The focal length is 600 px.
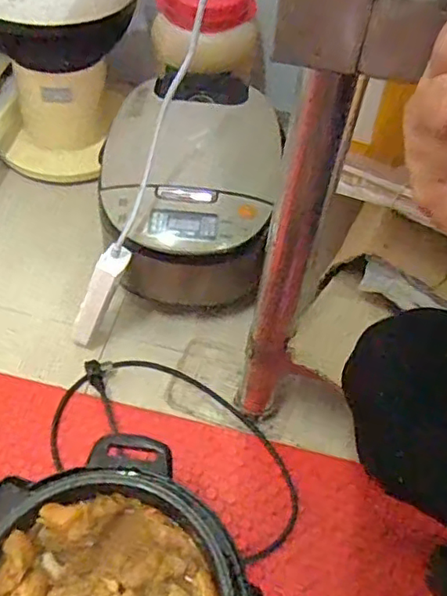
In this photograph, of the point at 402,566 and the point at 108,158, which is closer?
the point at 402,566

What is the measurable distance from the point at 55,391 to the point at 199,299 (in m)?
0.239

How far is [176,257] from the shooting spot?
0.774 m

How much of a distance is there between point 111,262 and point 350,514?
0.431 meters

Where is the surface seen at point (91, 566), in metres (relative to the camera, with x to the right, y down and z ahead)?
(-0.114, 0.230, 0.523)

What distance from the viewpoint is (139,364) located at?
862 millimetres

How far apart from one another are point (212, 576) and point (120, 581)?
7.7 cm

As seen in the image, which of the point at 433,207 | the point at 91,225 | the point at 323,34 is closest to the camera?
the point at 433,207

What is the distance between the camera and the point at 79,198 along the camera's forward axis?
1.024m

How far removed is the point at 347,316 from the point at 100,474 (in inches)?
12.12

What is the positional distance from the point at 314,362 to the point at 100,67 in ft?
1.925

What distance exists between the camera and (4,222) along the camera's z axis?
1.000 meters

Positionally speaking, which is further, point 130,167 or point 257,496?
point 130,167

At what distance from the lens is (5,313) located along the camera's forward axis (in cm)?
91.5

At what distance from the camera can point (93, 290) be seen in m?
0.782

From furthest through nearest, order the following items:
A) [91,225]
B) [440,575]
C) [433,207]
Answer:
[91,225] > [440,575] > [433,207]

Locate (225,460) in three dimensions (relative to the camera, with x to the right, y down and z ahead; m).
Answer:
(0.003, 0.211, 0.791)

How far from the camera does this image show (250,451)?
0.799 meters

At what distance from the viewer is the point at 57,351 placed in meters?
0.860

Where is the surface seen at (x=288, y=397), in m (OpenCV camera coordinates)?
(0.086, 0.131, 0.802)

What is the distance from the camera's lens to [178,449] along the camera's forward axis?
31.23 inches

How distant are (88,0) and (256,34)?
292 mm

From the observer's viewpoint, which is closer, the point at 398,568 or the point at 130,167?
the point at 398,568
